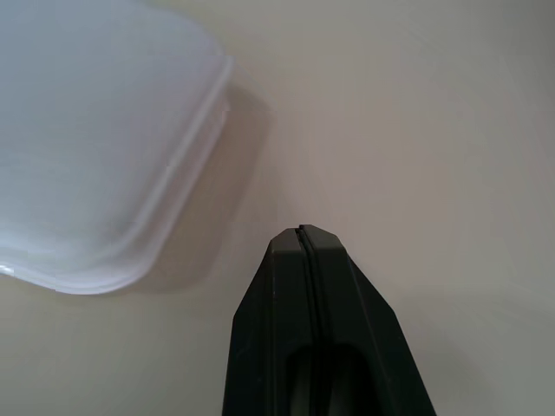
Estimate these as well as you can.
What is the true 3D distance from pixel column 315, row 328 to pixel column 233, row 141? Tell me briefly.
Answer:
About 8.1 centimeters apart.
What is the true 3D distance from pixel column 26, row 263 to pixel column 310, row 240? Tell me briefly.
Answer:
About 7.2 centimeters apart.
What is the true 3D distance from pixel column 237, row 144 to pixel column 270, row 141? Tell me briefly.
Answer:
About 1.2 centimeters apart.
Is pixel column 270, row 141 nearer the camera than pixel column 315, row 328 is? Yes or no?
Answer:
no
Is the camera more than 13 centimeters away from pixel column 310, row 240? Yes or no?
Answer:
no
